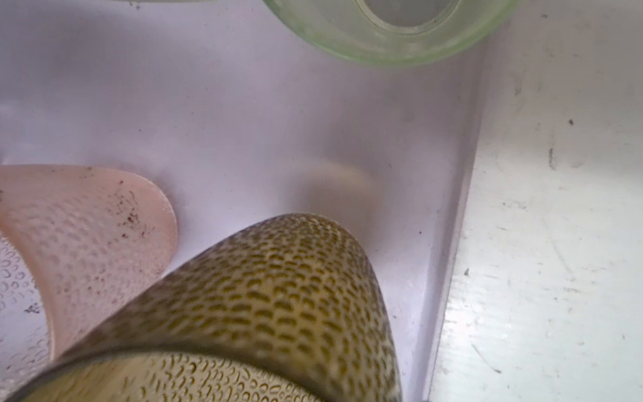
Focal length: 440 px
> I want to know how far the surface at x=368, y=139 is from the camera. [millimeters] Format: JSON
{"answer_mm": 177}
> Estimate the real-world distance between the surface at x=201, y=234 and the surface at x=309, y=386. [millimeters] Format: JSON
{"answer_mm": 144}
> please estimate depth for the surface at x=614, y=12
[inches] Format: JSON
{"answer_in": 5.7}
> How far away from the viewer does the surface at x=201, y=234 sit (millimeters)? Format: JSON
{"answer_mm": 205}
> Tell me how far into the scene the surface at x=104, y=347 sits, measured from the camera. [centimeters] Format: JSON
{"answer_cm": 7.7}
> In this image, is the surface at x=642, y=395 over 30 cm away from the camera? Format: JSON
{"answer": false}
